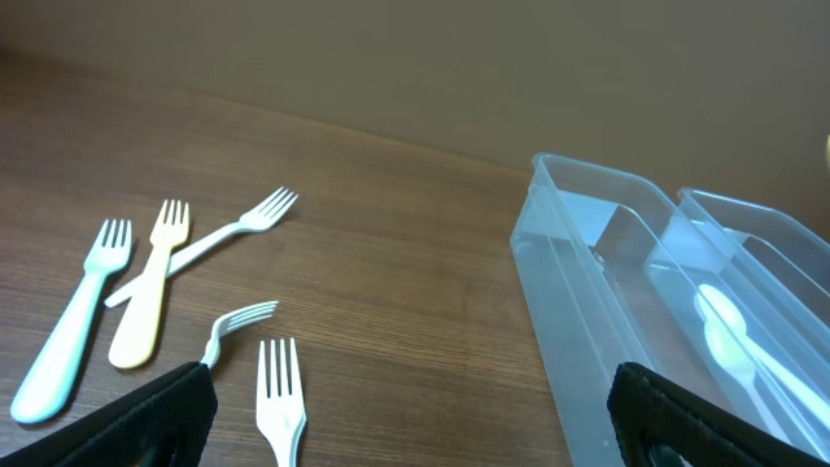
Input: If the image were rotated by four quarter turns, would the yellow plastic fork at (134, 341) sit on the left or right? Return JSON.
Output: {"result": "left"}
Input: The white fork at (44, 389) should sit in the middle of the final image. Adding canvas is not allowed, only trimming: which side, left or right? Return JSON.
Output: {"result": "right"}
Input: Which direction, left or right, do you sweep the white fork at (44, 389) to get it closer to the gripper, as the camera sees it? Return JSON.
Output: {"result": "right"}
